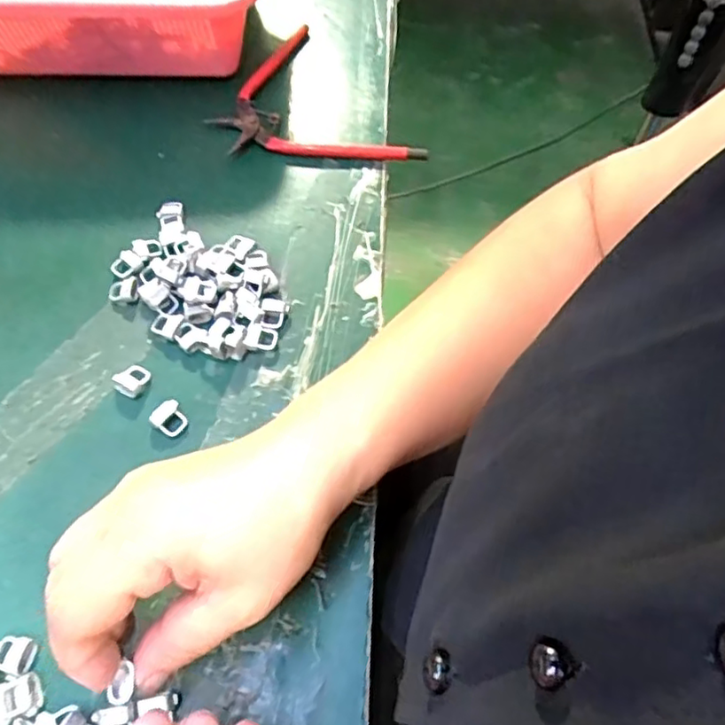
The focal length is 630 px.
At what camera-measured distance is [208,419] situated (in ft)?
1.07

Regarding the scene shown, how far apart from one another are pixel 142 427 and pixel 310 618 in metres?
0.13

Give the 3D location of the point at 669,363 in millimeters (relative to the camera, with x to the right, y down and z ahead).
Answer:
(79, 0, 162)

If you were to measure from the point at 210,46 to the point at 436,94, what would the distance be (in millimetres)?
1418

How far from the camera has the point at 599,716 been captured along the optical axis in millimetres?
138

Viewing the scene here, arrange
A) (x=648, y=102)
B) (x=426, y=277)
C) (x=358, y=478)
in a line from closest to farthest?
(x=358, y=478)
(x=648, y=102)
(x=426, y=277)

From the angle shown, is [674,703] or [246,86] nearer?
[674,703]

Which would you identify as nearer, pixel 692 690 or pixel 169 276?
pixel 692 690

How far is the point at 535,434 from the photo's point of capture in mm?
189

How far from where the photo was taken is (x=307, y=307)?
0.36 m

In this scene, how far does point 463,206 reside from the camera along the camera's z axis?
4.677ft

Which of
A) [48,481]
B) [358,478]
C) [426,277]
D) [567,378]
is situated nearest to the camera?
[567,378]

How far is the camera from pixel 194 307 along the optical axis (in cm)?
35.0

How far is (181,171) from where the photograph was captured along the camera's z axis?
412 mm

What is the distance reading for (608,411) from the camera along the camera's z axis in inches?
6.72

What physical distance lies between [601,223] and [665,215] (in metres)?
0.09

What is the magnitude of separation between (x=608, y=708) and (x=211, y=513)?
13.6cm

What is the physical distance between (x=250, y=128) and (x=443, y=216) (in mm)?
1034

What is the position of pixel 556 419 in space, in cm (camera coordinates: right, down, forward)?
(5.7, 1.7, 18.5)

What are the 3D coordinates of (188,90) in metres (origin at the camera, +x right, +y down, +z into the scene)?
(-0.126, -0.197, 0.454)

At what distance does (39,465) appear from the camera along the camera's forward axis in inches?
12.28

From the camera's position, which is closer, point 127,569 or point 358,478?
point 127,569

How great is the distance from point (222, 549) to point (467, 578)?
8.4 cm
